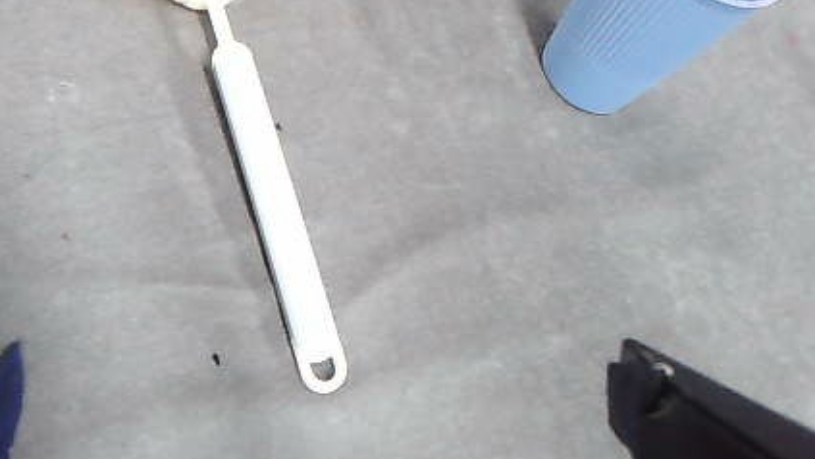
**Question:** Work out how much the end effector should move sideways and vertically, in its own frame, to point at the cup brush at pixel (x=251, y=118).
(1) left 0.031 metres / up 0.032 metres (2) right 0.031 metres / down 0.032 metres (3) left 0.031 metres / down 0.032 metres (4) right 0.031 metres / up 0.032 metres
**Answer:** 3

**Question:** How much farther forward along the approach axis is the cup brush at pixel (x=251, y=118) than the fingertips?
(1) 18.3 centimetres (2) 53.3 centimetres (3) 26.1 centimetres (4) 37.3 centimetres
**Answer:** 3

